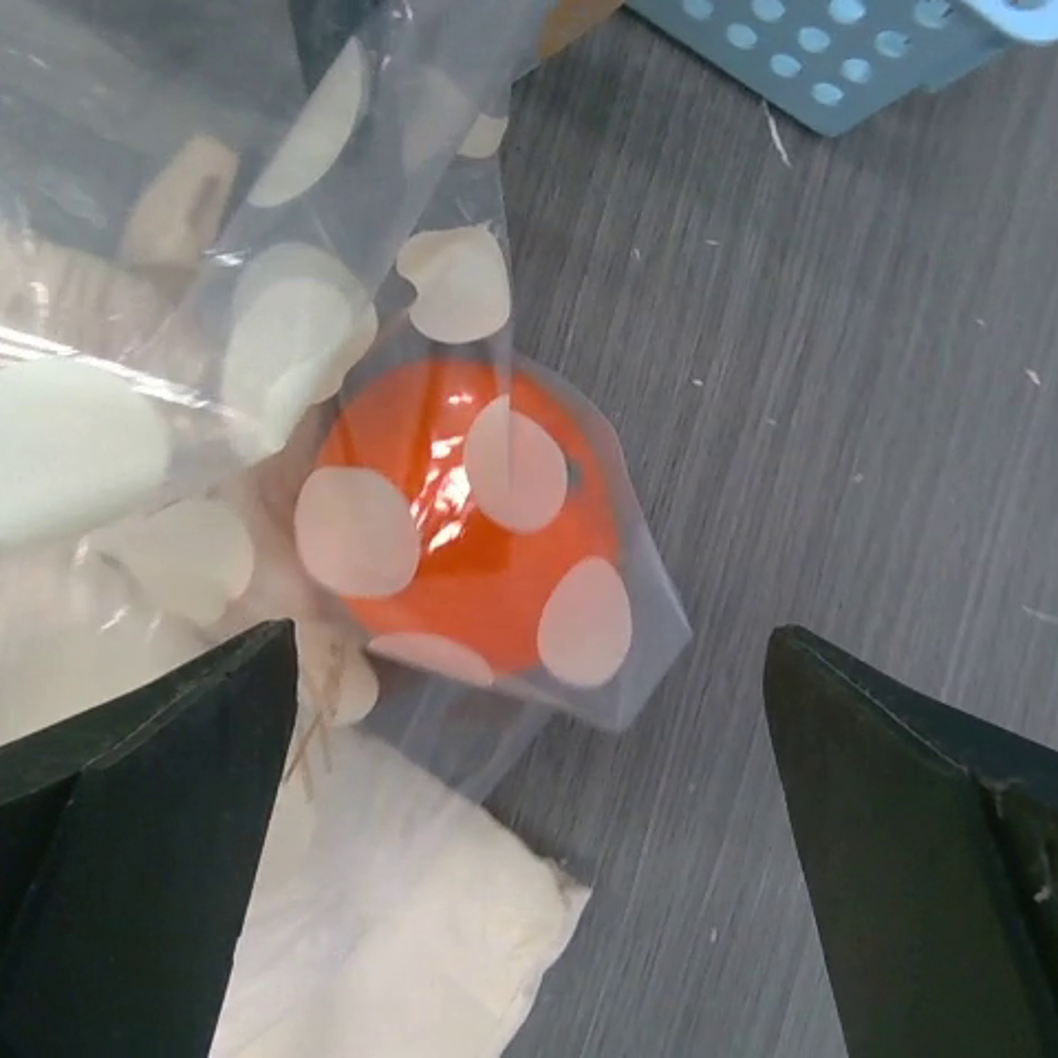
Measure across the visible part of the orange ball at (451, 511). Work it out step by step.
Real span ≈ 5.7 cm
Opposite edges: (335, 424), (554, 588)
Apparent span = sqrt((554 - 335)^2 + (588 - 424)^2) = 274 px
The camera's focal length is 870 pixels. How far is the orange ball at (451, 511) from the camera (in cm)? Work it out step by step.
Depth = focal length * real span / apparent span = 870 * 5.7 / 274 = 18.1 cm
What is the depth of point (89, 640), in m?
0.19
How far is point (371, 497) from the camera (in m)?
0.18
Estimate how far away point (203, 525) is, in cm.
19.3
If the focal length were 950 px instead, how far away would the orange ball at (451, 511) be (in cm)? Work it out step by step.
Depth = focal length * real span / apparent span = 950 * 5.7 / 274 = 19.8 cm
